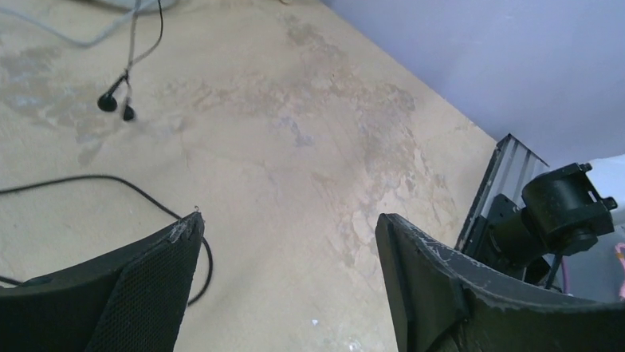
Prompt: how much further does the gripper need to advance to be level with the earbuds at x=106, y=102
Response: roughly 223 millimeters

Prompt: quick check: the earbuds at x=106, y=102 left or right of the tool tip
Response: left

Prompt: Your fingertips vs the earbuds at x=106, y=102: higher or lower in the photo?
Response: lower

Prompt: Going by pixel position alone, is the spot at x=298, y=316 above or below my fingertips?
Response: below

